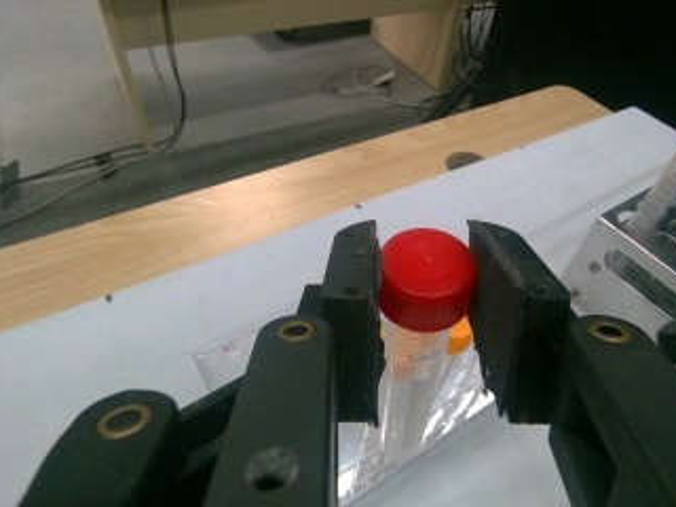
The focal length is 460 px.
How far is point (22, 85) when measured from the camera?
185.1 cm

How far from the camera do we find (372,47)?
2238 millimetres

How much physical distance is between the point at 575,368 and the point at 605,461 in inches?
0.55

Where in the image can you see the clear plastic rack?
(246,358)

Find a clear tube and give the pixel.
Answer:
[427, 277]

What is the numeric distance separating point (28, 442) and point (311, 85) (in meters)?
1.873

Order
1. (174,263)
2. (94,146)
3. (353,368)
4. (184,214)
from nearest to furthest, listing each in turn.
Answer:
(353,368), (174,263), (184,214), (94,146)

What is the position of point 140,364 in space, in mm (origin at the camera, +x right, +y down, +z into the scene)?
(-121, 68, 292)

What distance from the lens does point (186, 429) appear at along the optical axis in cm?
6.5

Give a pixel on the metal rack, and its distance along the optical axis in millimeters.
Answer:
[613, 239], 284 millimeters

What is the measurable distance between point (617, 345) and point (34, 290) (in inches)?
15.35

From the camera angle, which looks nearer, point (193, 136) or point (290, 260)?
point (290, 260)

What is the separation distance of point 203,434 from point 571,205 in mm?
417

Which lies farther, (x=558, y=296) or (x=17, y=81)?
(x=17, y=81)

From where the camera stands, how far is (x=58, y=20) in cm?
226.6

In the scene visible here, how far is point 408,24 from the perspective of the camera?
2012mm

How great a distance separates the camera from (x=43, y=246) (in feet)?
1.254

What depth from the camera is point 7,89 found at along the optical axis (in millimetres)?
1822

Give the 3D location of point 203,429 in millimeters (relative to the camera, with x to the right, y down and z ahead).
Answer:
(-19, 25, 67)

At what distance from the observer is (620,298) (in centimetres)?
29.7
